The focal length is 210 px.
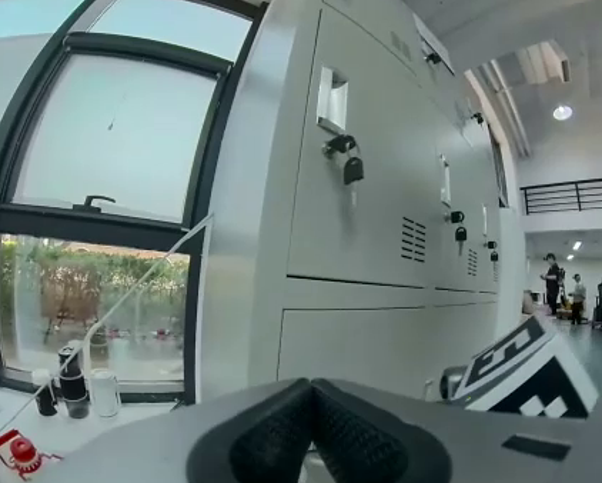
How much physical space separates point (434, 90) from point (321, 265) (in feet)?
1.760

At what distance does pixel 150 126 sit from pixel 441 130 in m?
1.000

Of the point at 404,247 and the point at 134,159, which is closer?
the point at 404,247

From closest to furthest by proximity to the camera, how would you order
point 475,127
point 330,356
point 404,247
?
point 330,356, point 404,247, point 475,127

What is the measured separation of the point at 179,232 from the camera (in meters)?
0.758

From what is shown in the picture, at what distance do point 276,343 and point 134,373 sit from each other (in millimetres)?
877

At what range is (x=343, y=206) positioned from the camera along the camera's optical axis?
0.768 ft

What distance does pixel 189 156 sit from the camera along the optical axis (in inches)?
32.26

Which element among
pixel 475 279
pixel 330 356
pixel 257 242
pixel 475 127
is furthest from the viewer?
pixel 475 127

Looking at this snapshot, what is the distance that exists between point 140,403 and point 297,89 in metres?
1.062

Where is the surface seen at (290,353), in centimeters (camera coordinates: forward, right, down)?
(18.8, -1.1, 10.7)

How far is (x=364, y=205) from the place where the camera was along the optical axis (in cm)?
25.2

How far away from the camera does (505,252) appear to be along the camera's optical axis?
63.9 cm

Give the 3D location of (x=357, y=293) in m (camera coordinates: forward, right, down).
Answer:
(0.236, 0.065, 0.059)

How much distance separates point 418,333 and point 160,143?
1042 millimetres

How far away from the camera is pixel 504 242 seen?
25.38 inches

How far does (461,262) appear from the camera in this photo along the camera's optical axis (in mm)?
403

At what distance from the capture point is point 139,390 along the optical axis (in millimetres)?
608

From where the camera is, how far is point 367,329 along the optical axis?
24.1 cm

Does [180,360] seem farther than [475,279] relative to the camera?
Yes

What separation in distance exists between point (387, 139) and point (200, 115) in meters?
0.890

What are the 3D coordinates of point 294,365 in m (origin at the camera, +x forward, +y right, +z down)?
(0.189, -0.007, 0.120)

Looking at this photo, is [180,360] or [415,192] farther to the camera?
[180,360]
